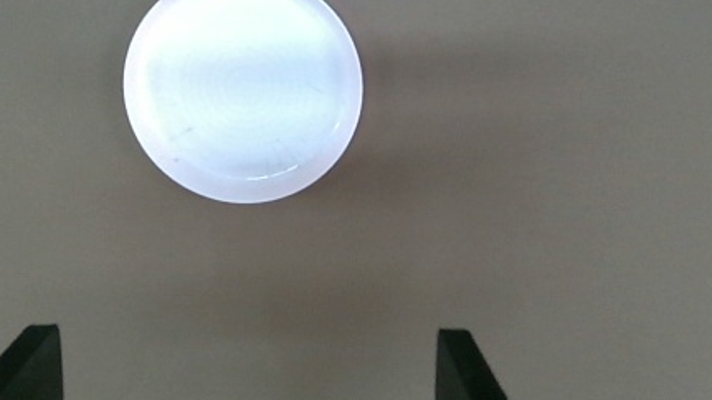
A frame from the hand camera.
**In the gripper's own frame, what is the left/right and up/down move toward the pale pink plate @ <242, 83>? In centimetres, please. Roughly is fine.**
left 3; up 4

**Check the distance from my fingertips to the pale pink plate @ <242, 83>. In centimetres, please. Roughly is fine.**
36

